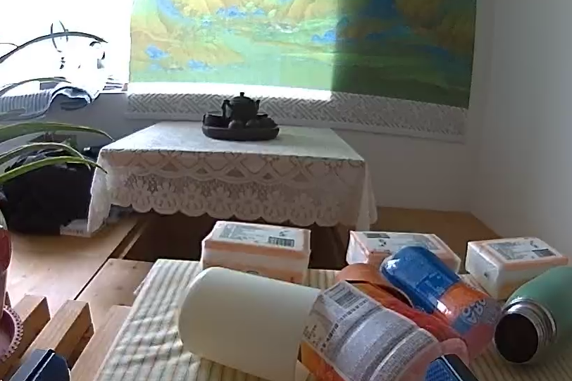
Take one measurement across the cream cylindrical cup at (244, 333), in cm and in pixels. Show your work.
True span ~ 6.9 cm
Opposite edges: (237, 369), (258, 275)
Apparent span = sqrt((258 - 237)**2 + (369 - 275)**2) = 96 px
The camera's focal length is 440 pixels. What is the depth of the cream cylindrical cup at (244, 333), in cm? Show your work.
Distance from the camera = focal length * true span / apparent span = 440 * 6.9 / 96 = 31.6 cm
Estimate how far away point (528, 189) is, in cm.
135.6
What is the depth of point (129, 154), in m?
1.113
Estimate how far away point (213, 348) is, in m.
0.302
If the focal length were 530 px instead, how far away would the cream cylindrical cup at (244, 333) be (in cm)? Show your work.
Distance from the camera = focal length * true span / apparent span = 530 * 6.9 / 96 = 38.1 cm
